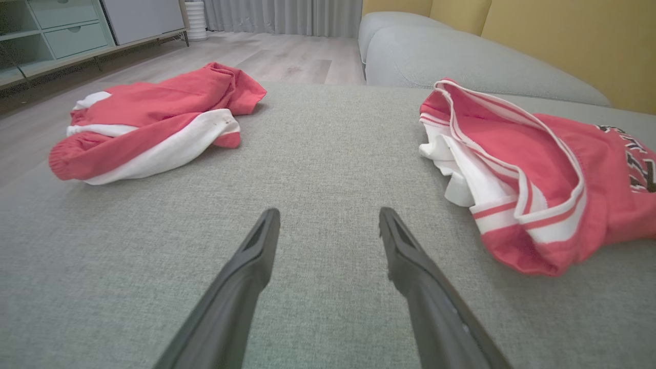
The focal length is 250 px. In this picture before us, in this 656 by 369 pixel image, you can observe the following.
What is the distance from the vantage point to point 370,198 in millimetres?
193

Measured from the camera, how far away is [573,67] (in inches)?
29.71

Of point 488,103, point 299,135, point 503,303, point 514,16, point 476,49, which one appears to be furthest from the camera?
point 514,16

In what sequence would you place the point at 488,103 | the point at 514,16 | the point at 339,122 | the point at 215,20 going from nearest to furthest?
the point at 488,103, the point at 339,122, the point at 514,16, the point at 215,20

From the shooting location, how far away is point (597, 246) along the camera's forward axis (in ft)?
0.47

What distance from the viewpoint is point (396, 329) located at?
5.24 inches

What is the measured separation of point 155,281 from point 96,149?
11.3 centimetres

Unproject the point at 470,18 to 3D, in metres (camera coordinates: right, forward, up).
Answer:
(0.860, 1.477, 1.081)

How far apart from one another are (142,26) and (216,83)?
2.39 m

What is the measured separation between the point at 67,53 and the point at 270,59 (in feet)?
4.37

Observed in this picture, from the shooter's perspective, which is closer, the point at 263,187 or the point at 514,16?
the point at 263,187

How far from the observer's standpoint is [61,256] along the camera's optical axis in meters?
0.15

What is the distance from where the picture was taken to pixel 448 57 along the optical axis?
0.71m

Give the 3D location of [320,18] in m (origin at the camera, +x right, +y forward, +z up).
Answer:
(-0.100, 3.141, 2.262)

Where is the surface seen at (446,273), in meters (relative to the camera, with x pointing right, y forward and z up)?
(0.072, 0.153, -0.048)

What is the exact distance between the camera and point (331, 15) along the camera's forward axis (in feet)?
10.21

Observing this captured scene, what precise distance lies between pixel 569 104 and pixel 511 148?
1.060 feet

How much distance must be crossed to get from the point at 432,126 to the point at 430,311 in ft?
0.69

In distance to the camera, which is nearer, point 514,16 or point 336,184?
point 336,184

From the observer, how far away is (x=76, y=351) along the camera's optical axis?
12.1 cm

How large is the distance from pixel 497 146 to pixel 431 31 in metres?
1.24

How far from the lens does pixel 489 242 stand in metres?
0.15

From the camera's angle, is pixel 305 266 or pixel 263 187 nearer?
pixel 305 266
